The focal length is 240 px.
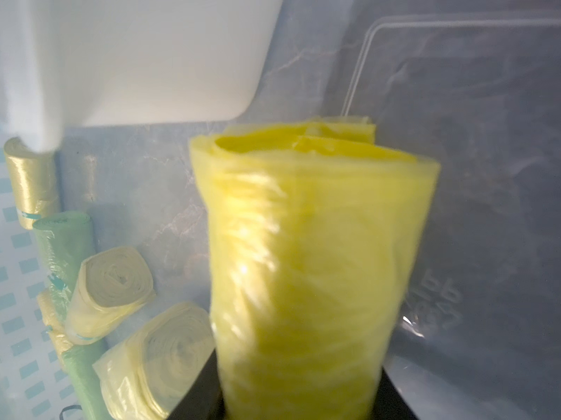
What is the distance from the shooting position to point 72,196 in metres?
0.335

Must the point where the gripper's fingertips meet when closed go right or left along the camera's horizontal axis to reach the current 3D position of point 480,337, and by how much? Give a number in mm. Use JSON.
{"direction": "right", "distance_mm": 57}

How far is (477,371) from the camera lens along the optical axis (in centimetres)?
7.4

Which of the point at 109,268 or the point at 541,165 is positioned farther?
the point at 109,268

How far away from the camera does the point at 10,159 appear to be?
30.6 cm

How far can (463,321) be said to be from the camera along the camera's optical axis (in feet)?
0.239

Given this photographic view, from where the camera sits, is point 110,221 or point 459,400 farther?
point 110,221

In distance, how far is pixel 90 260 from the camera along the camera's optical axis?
0.643 ft

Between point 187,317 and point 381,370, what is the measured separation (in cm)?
12.5

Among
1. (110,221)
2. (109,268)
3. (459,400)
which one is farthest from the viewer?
(110,221)

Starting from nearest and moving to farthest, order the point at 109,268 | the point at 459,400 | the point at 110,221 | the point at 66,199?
the point at 459,400
the point at 109,268
the point at 110,221
the point at 66,199

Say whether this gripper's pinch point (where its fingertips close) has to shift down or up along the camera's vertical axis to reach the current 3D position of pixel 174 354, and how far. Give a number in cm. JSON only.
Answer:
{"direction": "down", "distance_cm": 3.1}

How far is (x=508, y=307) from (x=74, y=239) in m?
0.378

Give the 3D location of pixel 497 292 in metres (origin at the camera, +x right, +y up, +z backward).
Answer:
(0.063, -0.022, -0.066)

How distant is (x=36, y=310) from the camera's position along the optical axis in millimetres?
616

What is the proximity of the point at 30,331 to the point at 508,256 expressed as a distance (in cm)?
91.3

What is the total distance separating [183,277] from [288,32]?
0.548ft

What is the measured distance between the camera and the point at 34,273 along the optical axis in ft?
1.971

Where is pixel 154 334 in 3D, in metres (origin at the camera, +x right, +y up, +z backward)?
(-0.074, -0.068, -0.144)

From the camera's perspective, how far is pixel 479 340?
2.81 inches

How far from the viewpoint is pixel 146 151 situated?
179 millimetres

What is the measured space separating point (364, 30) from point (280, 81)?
0.035 meters

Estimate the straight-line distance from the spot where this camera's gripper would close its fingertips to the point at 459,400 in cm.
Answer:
6.0

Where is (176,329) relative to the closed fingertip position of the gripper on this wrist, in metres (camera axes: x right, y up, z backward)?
(-0.069, -0.021, -0.055)

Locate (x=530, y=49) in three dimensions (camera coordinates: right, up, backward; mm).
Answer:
(58, 35, -51)

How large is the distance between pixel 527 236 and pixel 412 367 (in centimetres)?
5.8
